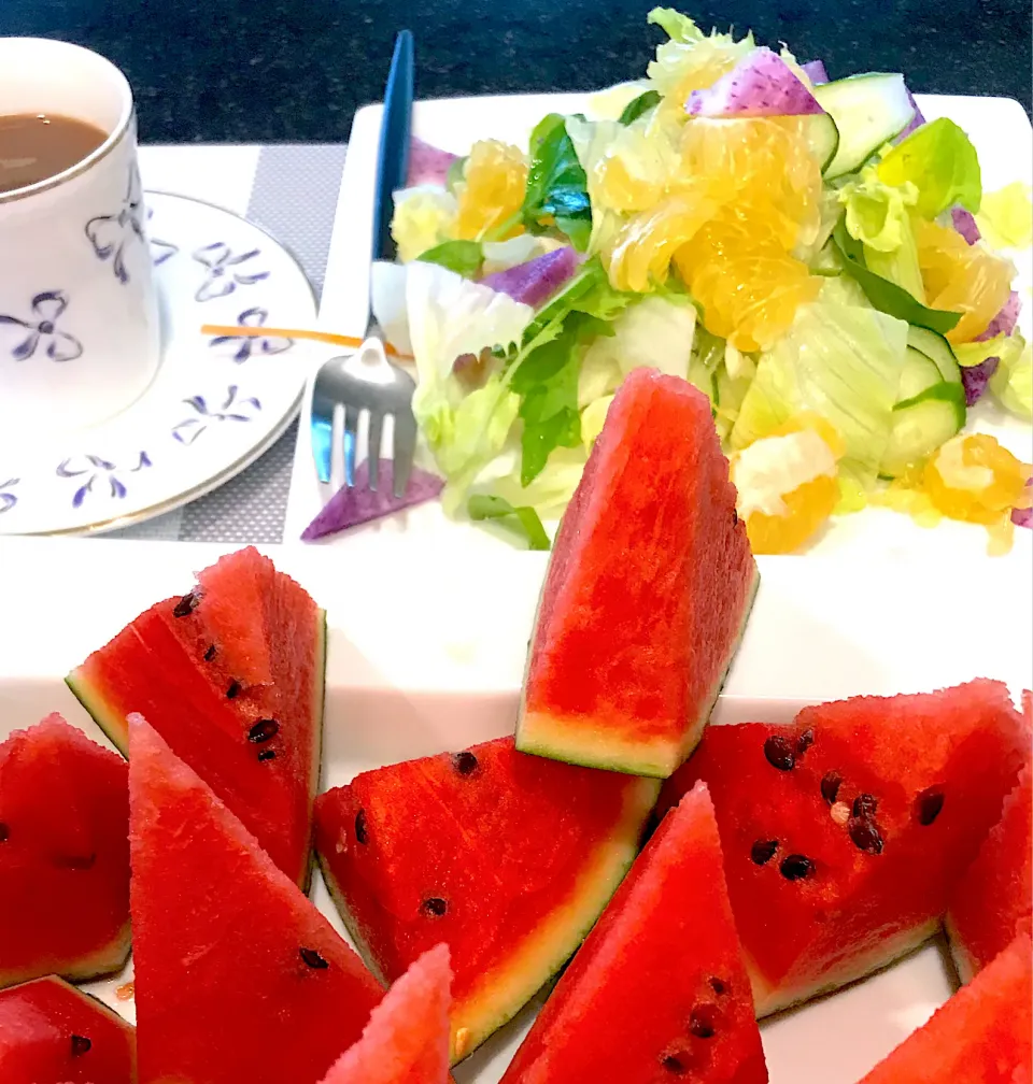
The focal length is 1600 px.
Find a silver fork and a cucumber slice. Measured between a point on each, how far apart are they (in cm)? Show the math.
Silver fork: pixel (358, 399), depth ≈ 40.5 cm
Cucumber slice: pixel (864, 115), depth ≈ 46.0 cm
Offset in the image plane ≈ 16.5 cm
Depth offset = 46.0 - 40.5 = 5.5 cm
Total distance = √(offset in the image plane² + depth offset²) = √(16.5² + 5.5²) = 17.4 cm
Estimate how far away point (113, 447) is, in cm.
38.8
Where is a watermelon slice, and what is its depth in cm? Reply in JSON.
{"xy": [640, 589], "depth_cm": 30.9}
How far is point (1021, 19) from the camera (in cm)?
62.5
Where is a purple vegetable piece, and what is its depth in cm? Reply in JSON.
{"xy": [369, 501], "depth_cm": 39.0}
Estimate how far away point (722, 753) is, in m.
0.32
